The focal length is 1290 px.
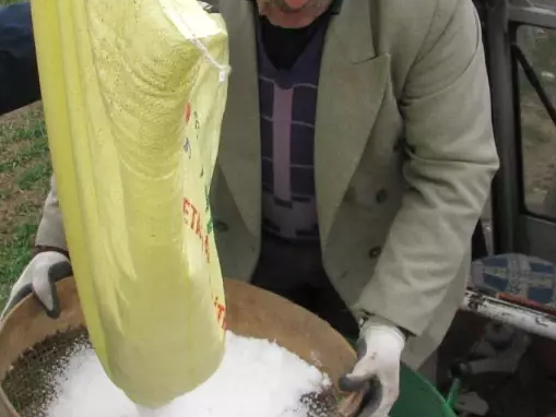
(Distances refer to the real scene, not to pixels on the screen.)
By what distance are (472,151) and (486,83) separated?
0.18m

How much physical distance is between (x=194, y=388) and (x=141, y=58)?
0.65m

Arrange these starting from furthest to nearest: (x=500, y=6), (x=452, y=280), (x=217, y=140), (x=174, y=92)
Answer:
(x=500, y=6)
(x=452, y=280)
(x=217, y=140)
(x=174, y=92)

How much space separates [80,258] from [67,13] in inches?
15.7

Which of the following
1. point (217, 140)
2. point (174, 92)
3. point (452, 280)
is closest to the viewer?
point (174, 92)

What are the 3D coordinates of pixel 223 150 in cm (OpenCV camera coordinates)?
(-11, -11, 249)

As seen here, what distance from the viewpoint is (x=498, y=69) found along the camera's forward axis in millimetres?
3286

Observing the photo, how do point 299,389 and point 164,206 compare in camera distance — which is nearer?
point 164,206

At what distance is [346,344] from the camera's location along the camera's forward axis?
229cm

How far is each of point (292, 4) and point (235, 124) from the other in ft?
1.03

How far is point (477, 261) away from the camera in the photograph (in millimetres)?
3104

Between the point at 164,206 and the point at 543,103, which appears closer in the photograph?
the point at 164,206

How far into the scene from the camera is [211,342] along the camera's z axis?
195 centimetres

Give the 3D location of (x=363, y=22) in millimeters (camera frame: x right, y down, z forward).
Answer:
(156, -340, 2351)

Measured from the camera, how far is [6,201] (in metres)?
5.44

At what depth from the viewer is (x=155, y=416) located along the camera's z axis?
2124mm

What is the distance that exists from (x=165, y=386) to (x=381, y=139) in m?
0.74

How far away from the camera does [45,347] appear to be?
236 centimetres

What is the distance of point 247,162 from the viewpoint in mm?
2486

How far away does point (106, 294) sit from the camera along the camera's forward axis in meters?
1.88

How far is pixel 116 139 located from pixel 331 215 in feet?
2.82

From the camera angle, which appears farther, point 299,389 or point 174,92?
point 299,389

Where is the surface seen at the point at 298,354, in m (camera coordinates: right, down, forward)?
(0.04, 0.26, 2.37)
